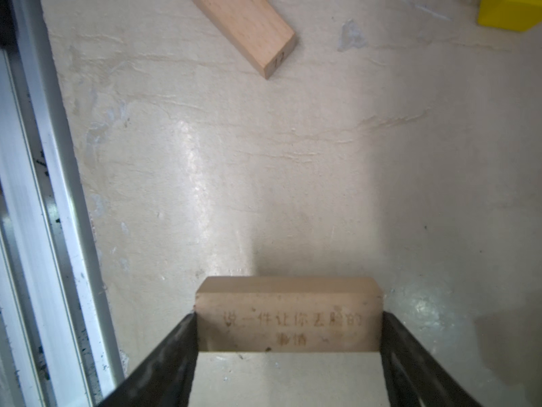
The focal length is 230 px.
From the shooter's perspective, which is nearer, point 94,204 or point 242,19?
point 242,19

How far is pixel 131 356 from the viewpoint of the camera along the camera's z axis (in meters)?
0.154

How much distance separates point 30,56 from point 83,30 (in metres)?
0.035

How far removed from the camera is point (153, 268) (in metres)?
0.149

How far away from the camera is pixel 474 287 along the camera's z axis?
0.441 feet

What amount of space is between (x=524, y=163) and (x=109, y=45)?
258mm

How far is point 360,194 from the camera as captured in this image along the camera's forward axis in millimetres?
136

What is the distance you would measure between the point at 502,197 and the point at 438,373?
0.127 m

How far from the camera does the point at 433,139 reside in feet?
0.429

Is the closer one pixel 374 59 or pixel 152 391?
pixel 152 391

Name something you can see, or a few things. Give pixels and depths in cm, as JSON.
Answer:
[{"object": "matte printed brick", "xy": [287, 313], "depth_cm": 9.1}]

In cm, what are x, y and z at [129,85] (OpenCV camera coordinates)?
(-8.4, -6.6, 14.3)

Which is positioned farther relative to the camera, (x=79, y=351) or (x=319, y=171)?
(x=79, y=351)

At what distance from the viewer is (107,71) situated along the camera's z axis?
0.144m

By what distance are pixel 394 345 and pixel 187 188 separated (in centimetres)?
12.7

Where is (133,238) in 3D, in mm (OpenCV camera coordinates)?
(-84, 20, 149)

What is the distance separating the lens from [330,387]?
14.5 cm

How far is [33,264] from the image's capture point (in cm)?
15.6
